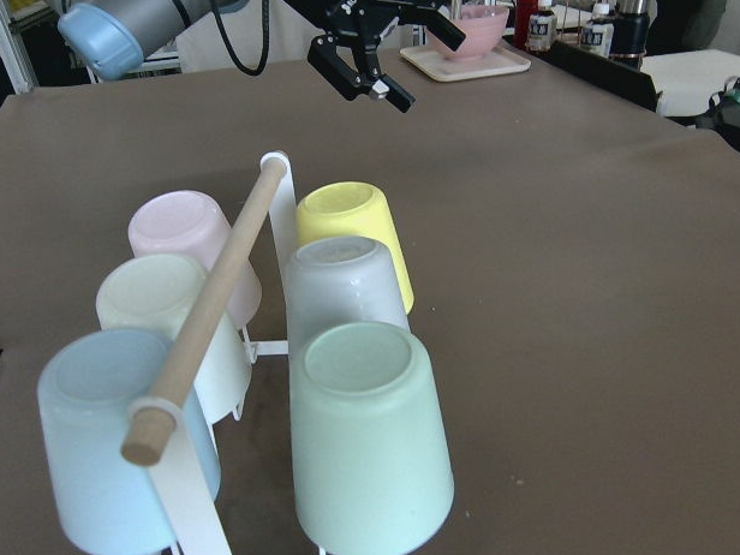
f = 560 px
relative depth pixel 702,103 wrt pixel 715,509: 86.6 centimetres
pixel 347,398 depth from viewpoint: 20.9 centimetres
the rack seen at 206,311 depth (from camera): 23.7 centimetres
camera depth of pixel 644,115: 88.4 centimetres
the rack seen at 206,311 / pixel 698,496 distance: 30.9 centimetres
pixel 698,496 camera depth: 33.5 centimetres
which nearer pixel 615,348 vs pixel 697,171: pixel 615,348
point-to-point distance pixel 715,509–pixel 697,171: 51.1 centimetres
